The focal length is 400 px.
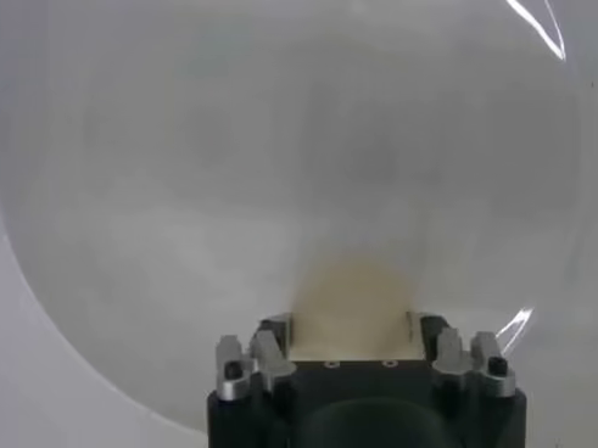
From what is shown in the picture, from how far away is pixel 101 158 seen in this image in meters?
0.223

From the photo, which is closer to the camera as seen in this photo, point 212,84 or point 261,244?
point 212,84

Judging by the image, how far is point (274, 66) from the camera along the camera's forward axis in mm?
222

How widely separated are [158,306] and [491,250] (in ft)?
0.665

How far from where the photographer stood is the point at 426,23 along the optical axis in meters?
0.228

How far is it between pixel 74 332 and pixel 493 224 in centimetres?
25.3

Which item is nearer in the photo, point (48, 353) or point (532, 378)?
point (48, 353)

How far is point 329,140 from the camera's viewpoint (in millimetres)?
229

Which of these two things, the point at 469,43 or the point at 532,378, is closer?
the point at 469,43

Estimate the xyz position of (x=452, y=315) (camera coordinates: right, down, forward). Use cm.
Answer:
(10.3, 6.2, 26.1)

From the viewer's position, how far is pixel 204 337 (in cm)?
25.6

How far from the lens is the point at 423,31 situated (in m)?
0.226

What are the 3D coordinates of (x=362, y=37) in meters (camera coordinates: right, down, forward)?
(0.036, -0.104, 0.223)

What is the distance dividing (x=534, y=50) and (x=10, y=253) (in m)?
0.319

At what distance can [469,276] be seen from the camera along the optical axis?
0.256 meters

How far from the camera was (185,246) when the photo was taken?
0.230m

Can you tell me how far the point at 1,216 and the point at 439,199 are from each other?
0.791 ft

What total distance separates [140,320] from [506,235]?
22.5cm

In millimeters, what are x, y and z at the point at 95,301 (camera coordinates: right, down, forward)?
(-111, 42, 228)

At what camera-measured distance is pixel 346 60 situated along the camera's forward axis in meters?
0.224

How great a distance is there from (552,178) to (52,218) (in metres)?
0.295
